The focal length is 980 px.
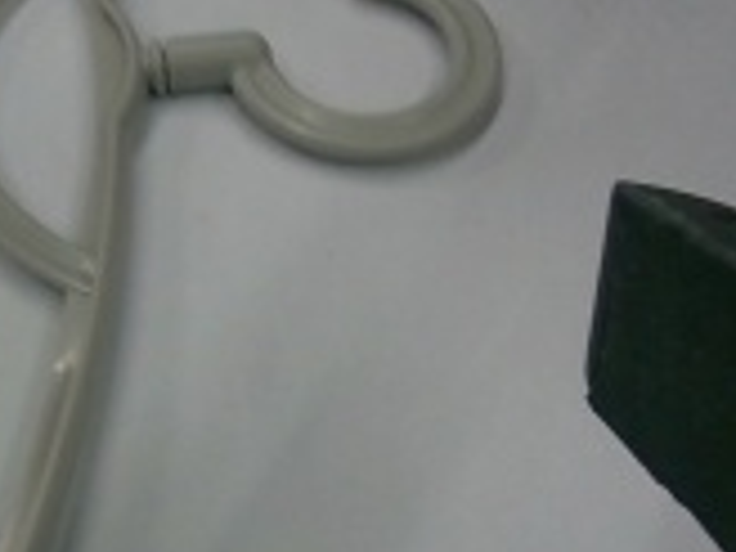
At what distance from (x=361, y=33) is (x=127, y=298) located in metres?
0.096

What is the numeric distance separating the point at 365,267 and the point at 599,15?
10.0 centimetres

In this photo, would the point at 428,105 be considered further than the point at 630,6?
No

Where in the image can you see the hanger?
(78, 195)

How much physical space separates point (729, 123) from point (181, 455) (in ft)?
0.491

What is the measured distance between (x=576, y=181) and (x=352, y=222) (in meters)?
0.052

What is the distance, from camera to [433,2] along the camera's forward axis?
0.812 ft

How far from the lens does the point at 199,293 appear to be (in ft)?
0.671

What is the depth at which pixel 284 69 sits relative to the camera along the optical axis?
24.0 centimetres

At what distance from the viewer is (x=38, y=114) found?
0.224 meters

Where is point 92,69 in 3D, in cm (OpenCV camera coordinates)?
(-6.9, -5.2, 23.4)

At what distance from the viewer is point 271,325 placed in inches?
7.97

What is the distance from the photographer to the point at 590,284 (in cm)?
21.7

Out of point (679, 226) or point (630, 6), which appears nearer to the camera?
point (679, 226)

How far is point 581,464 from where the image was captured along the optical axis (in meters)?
0.196

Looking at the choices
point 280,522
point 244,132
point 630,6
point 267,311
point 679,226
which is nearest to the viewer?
point 679,226

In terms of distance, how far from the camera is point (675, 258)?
0.317ft

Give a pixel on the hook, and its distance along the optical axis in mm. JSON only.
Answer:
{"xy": [477, 69], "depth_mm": 237}

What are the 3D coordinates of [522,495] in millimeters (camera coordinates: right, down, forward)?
(27, 39, 191)
